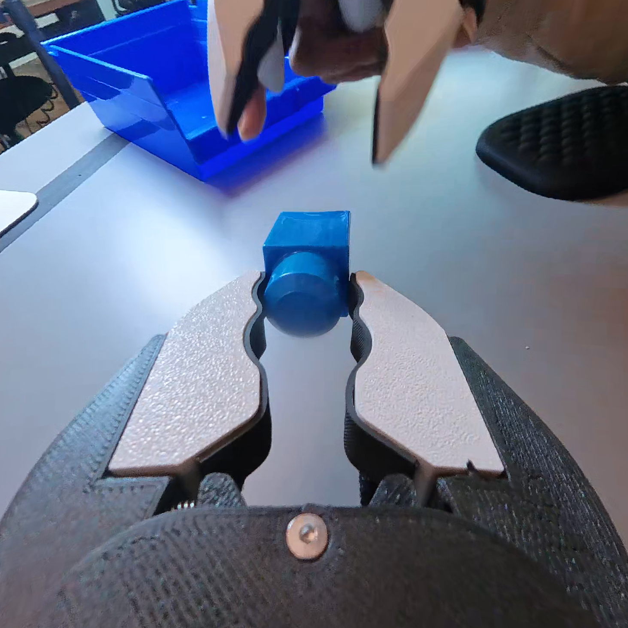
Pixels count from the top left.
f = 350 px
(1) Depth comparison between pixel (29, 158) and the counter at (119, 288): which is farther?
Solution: Pixel (29, 158).
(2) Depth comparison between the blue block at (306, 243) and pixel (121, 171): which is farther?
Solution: Pixel (121, 171).
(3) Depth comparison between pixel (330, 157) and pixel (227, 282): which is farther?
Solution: Pixel (330, 157).
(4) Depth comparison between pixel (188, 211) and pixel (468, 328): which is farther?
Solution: Pixel (188, 211).
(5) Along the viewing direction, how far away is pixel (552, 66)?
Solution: 27.1 centimetres.
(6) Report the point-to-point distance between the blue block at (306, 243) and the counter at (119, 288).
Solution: 21.5 centimetres.
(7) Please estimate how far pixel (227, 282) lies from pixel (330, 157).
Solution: 18.7 centimetres.
